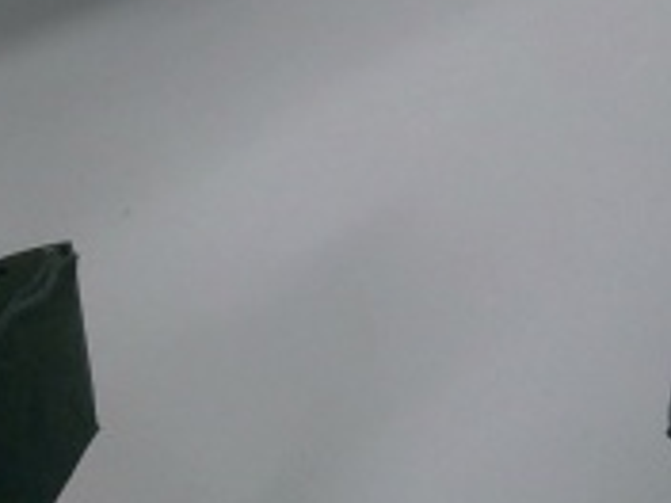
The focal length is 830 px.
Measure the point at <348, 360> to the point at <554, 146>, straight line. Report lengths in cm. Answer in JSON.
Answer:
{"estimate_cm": 8.7}
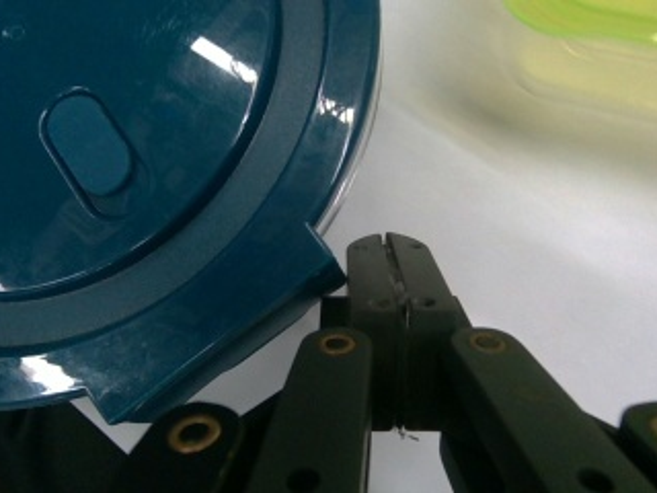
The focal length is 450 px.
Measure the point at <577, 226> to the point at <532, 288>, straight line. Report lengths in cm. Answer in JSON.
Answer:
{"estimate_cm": 2.6}
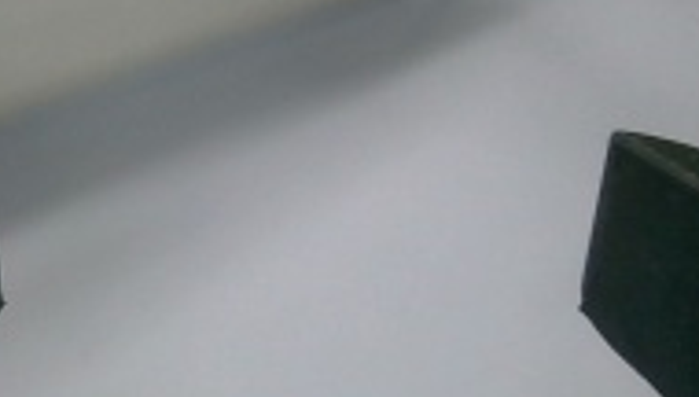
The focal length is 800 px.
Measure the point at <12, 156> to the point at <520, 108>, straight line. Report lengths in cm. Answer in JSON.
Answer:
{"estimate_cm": 24.2}
